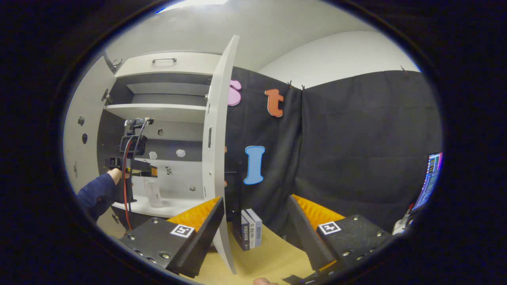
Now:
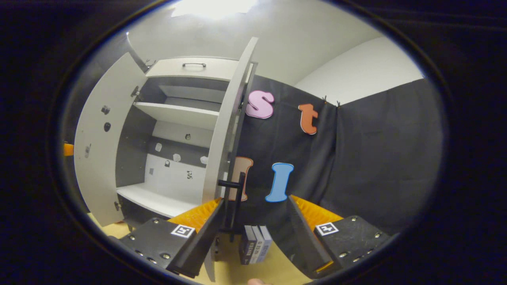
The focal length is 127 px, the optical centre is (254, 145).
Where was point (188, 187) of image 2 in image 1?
[170, 183]
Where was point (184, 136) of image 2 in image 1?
[156, 132]
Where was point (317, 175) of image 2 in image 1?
[288, 155]
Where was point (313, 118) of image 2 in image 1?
[279, 101]
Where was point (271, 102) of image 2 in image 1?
[238, 89]
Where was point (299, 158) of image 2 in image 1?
[269, 140]
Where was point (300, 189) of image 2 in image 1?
[274, 168]
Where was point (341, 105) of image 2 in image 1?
[305, 89]
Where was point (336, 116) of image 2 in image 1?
[301, 98]
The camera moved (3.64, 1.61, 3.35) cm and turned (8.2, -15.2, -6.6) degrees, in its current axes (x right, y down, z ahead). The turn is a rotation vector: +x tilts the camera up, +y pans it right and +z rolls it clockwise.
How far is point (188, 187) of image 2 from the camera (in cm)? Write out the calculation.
In image 1: (170, 183)
Lens distortion: too large to triangulate
Depth by eye ~ 65.7 cm
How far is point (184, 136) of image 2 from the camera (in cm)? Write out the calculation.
In image 1: (156, 132)
Lens distortion: too large to triangulate
Depth by eye ~ 67.4 cm
